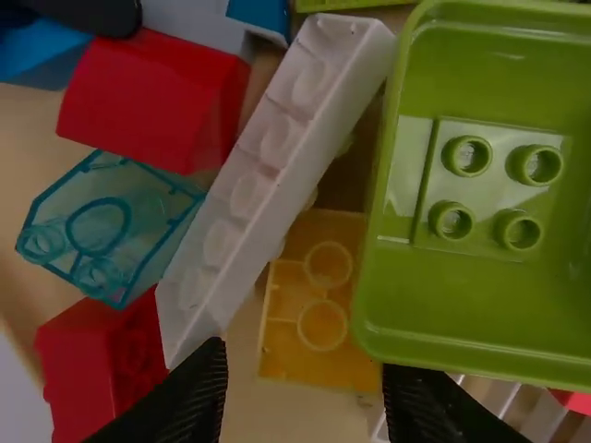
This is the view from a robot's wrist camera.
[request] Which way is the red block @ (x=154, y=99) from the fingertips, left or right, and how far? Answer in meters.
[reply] From here, 0.034 meters to the left.
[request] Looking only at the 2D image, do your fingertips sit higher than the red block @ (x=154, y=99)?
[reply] No.
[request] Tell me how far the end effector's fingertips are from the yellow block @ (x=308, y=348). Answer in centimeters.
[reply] 0.3 centimeters from the fingertips.
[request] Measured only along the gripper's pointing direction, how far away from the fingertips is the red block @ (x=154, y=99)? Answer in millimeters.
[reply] 16 millimeters or so.
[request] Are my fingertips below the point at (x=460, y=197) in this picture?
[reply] Yes.
